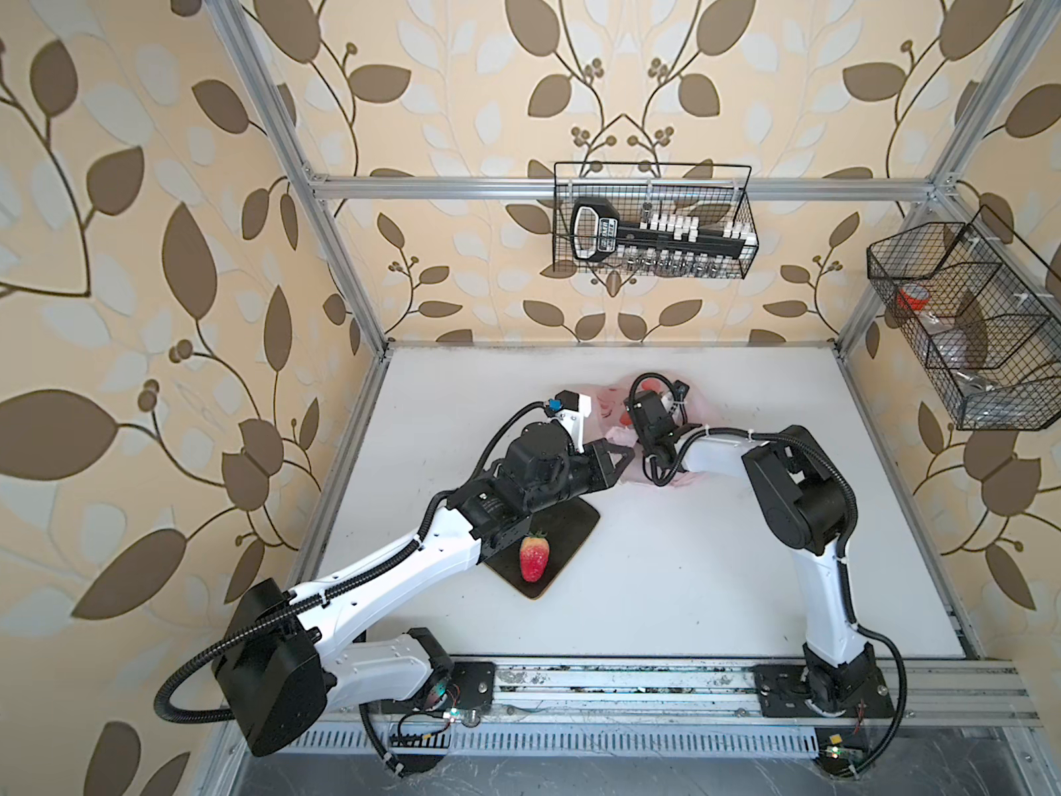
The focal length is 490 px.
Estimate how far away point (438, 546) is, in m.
0.509
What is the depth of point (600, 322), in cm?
121.8
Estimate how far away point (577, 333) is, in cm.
125.0
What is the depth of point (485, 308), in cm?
118.6
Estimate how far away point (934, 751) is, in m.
0.703
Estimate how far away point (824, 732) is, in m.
0.718
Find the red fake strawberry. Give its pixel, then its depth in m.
(535, 548), 0.849 m
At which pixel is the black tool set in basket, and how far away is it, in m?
(598, 233), 0.860 m
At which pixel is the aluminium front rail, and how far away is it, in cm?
(954, 690), 76.1 cm
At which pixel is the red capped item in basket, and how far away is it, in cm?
(915, 296), 89.9 cm
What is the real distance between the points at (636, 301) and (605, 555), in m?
0.592
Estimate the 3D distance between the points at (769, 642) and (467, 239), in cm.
95.4
